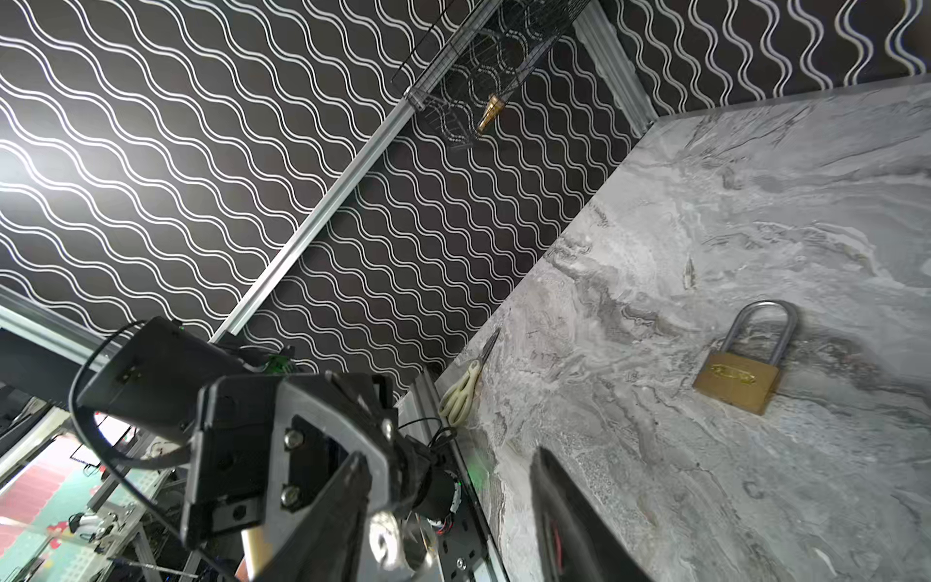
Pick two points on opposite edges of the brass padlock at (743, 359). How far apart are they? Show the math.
True size ≈ 11.8 cm
Edge pixels: (727, 403), (767, 299)
Size in the image = √((767 - 727)² + (403 - 299)²) = 111 px
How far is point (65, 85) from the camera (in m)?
0.458
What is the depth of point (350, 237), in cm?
63.6
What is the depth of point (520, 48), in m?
0.627
